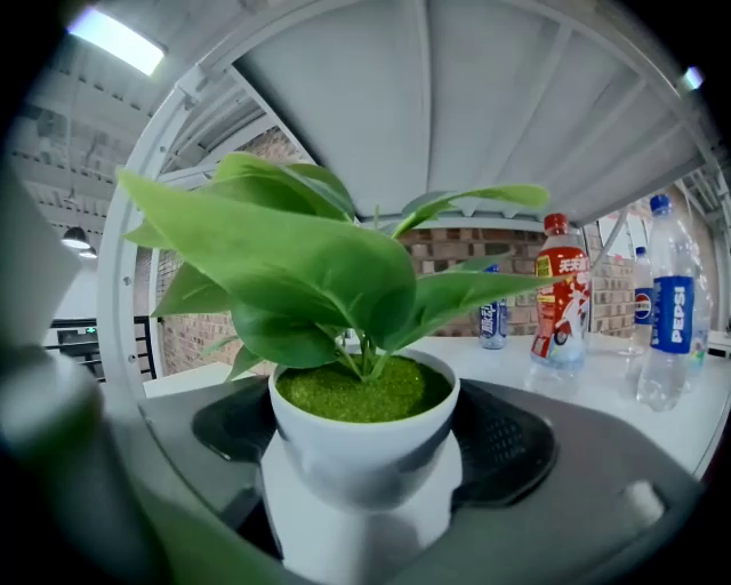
Q: Given 10 cm, is the surface at (295,137) nearer the camera than that? Answer yes or no.
A: no
Q: At which pixel can you see the potted plant, and how far away, in centimeters?
A: (363,400), 6.2 cm
Q: In the actual world, the surface at (457,216) is how far from the surface at (380,341) (centimeters)?
A: 60.8 cm
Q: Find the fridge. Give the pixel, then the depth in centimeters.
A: no fridge in view
